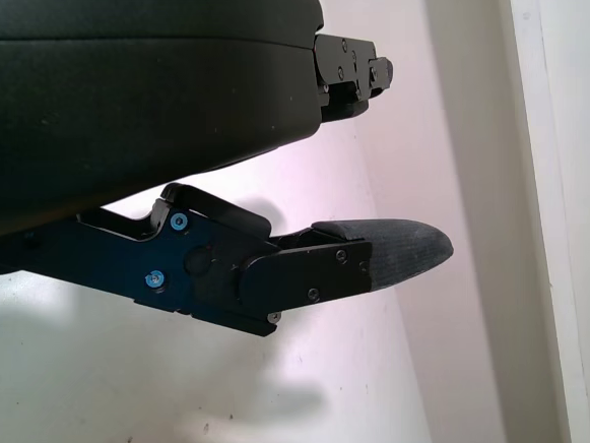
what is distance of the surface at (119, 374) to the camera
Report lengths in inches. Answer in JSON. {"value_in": 7}
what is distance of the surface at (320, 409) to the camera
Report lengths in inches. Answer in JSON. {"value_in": 14}
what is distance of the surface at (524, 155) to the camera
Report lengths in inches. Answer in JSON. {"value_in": 17}
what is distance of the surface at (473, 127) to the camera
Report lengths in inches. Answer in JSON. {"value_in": 18}
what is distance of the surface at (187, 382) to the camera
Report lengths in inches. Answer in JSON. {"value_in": 9}
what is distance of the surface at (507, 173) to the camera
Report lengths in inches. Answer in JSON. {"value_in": 18}
